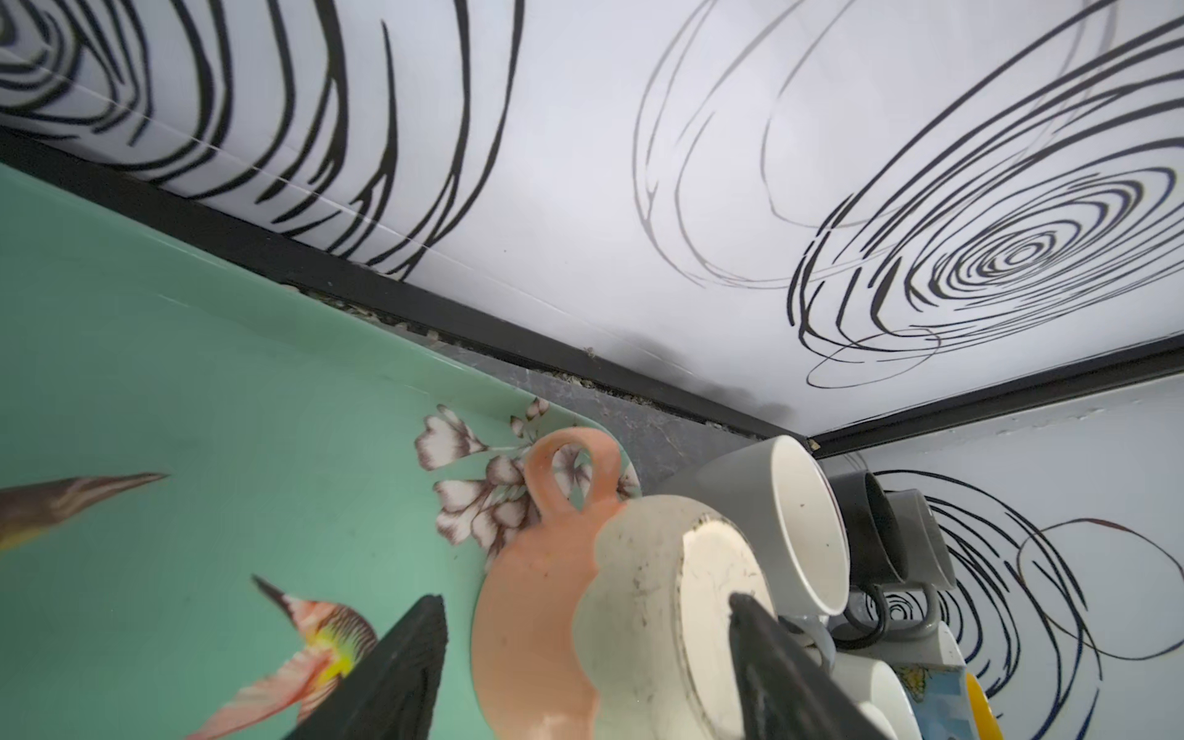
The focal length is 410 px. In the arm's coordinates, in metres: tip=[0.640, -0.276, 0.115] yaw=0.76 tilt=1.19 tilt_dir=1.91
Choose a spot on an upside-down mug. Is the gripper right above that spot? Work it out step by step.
Upside-down mug: at (576, 614)
Spot straight below the gripper: (402, 622)
Gap right in the picture ≈ 0.025 m
Gap up in the picture ≈ 0.001 m
Picture right, in the arm's axes = (cos(yaw), sin(yaw)) = (cos(0.76), sin(0.76)) = (0.725, 0.689)
Picture up, in the arm's axes = (-sin(yaw), cos(yaw)) = (-0.689, 0.725)
Move = gap right × picture right + gap up × picture up = 0.025 × (0.725, 0.689) + 0.001 × (-0.689, 0.725) = (0.017, 0.018) m
Target = tip + move = (0.640, -0.276) + (0.017, 0.018) = (0.657, -0.258) m
Length of the move = √(0.017² + 0.018²) = 0.025 m
Lined up (within 0.02 m)? 0.025 ≥ 0.02, so no
